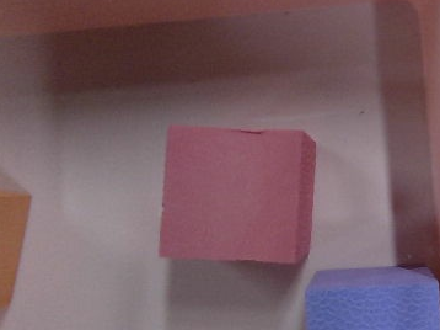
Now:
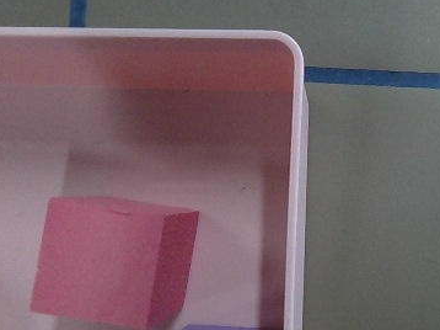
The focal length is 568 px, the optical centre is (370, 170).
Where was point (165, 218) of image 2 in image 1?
[302, 135]
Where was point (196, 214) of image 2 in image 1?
[314, 145]
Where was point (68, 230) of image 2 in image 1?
[193, 159]
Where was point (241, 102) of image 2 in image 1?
[348, 17]
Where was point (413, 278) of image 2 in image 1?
out of view
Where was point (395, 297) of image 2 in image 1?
out of view
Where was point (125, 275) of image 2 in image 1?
[265, 202]
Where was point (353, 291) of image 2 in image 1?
out of view
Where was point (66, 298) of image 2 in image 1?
[200, 237]
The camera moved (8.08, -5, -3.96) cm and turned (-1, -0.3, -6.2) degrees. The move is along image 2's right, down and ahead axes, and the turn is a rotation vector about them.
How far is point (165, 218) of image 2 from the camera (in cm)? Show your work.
Same point in image 1: (302, 135)
Lens distortion: small
Corrected for the turn = (302, 135) rotated by (1, 0.3, 6.2) degrees = (310, 118)
Parallax in x = 310 - 165 = 145 px
Pixels from centre = 310 - 370 = -60 px
Depth = (focal length · move right - pixels from centre · move ahead) / parallax = (568 · 8.08 - (-60) · (-3.96)) / 145 = (4589.44 - 237.6) / 145 = 4351.84 / 145 = 30.0 cm
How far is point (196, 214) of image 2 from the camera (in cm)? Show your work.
Same point in image 1: (314, 145)
Lens distortion: small
Corrected for the turn = (314, 145) rotated by (1, 0.3, 6.2) degrees = (321, 129)
Parallax in x = 321 - 196 = 125 px
Pixels from centre = 321 - 370 = -49 px
Depth = (focal length · move right - pixels from centre · move ahead) / parallax = (568 · 8.08 - (-49) · (-3.96)) / 125 = (4589.44 - 194.04) / 125 = 4395.4 / 125 = 35.2 cm
